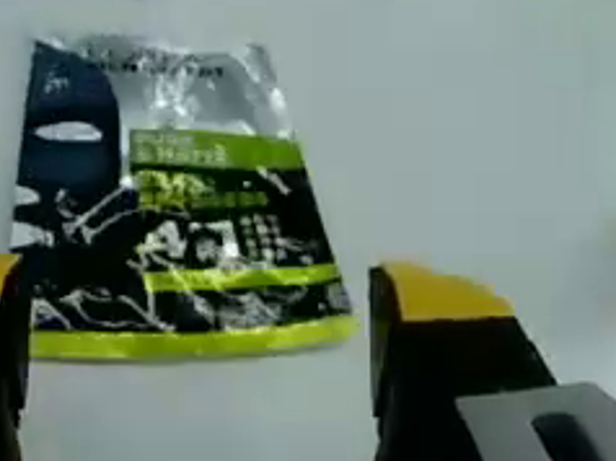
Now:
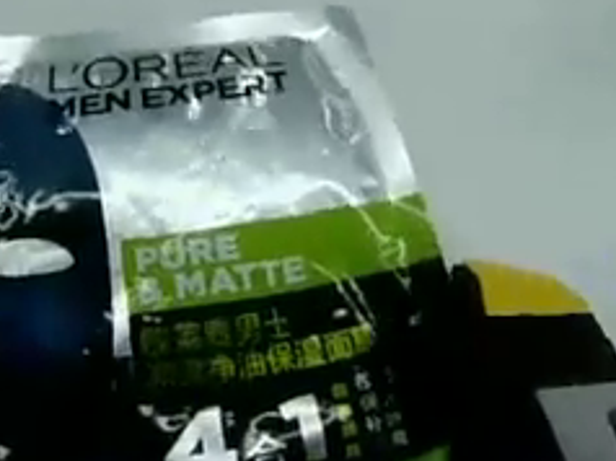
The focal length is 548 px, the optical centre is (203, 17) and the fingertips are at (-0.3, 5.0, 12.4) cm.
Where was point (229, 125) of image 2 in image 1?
[190, 88]
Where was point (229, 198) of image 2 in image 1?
[190, 121]
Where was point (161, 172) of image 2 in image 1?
[152, 103]
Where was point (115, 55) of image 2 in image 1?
[128, 47]
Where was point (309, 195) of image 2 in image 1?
[232, 127]
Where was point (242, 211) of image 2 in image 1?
[197, 127]
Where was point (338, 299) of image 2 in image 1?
[247, 176]
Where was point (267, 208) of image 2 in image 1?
[211, 128]
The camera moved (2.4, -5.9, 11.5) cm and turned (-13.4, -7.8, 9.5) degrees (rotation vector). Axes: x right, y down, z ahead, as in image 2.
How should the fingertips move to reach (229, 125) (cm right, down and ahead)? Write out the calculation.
In image 1: (190, 88)
Lens distortion: small
With the camera's turn undone = (190, 88) rotated by (13.4, 7.8, -9.5) degrees = (266, -45)
Parallax in y = -45 - 125 = -170 px
Pixels from centre = -45 - 17 = -62 px
Depth = (focal length * move down - pixels from centre * move ahead) / parallax = (548 * (-5.9) - (-62) * 11.5) / (-170) = (-3233.2 - (-713)) / (-170) = -2520.2 / (-170) = 14.8 cm
Right of the camera = (x - centre x) * depth / focal length = (229 - 203) * 14.8 / 548 = 0.7 cm
Down from the camera = (y - centre y) * depth / focal length = (125 - 17) * 14.8 / 548 = 2.9 cm
Offset = (right, down, depth) - fingertips = (0.7, 2.9, 14.8) - (-0.3, 5.0, 12.4) = (1.0, -2.1, 2.4) cm
If I closed now, would that point be between the fingertips? no
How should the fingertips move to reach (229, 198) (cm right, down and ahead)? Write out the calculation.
In image 1: (190, 121)
Lens distortion: small
With the camera's turn undone = (190, 121) rotated by (13.4, 7.8, -9.5) degrees = (271, -13)
Parallax in y = -13 - 198 = -211 px
Pixels from centre = -13 - 17 = -30 px
Depth = (focal length * move down - pixels from centre * move ahead) / parallax = (548 * (-5.9) - (-30) * 11.5) / (-211) = (-3233.2 - (-345)) / (-211) = -2888.2 / (-211) = 13.7 cm
Right of the camera ≈ 0.7 cm
Down from the camera ≈ 4.7 cm
Offset = (right, down, depth) - fingertips = (0.7, 4.7, 13.7) - (-0.3, 5.0, 12.4) = (1.0, -0.3, 1.3) cm
If I closed now, would that point be between the fingertips? maybe
